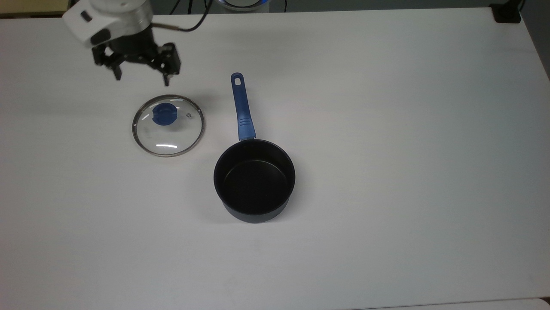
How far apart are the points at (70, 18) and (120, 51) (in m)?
0.090
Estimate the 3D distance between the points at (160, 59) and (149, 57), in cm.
2.9
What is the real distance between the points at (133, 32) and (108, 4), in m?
0.060
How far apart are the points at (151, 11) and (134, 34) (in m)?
0.045
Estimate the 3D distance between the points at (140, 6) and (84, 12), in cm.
8.1
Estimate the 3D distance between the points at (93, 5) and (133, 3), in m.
0.057
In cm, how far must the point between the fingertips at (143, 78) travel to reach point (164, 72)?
7.0
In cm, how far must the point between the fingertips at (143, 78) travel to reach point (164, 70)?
7.2
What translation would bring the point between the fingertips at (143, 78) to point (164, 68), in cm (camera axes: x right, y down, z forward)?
5.5, -1.0, -4.7
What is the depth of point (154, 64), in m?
0.692
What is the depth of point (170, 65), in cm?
69.8
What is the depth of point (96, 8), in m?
0.548
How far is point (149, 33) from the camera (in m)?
0.629
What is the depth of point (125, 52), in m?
0.633
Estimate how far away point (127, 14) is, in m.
0.555
